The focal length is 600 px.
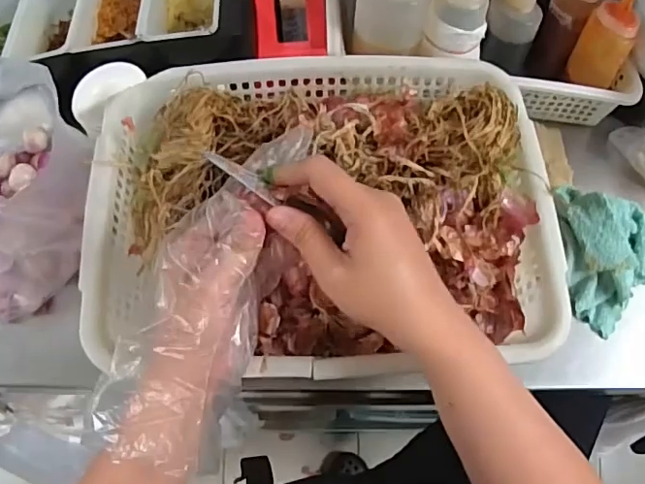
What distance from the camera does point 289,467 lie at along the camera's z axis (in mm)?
1169

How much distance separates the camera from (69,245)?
48.8 centimetres

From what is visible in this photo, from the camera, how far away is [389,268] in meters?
0.319

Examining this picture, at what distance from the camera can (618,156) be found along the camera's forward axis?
59.2 cm

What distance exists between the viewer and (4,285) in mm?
469

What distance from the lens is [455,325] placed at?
32.9 centimetres

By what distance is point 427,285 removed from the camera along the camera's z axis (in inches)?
12.92

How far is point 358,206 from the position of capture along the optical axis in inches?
12.55

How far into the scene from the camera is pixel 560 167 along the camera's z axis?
562 millimetres

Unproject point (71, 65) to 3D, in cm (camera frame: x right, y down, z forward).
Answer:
(-23.6, -18.0, 52.4)
